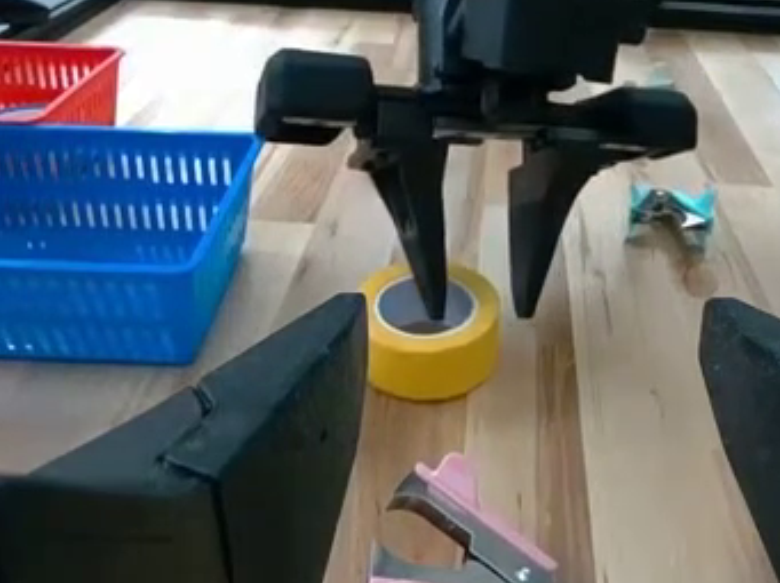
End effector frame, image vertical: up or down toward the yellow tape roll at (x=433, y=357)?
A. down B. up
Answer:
A
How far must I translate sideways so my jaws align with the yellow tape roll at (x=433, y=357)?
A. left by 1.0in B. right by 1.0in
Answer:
A
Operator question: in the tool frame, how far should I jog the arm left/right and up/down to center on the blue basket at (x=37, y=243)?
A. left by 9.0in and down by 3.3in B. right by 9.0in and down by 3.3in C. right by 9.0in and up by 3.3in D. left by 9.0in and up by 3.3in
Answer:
A
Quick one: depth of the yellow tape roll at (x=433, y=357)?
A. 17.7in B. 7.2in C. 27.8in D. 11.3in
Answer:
D
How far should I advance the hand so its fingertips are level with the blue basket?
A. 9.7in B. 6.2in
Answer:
A
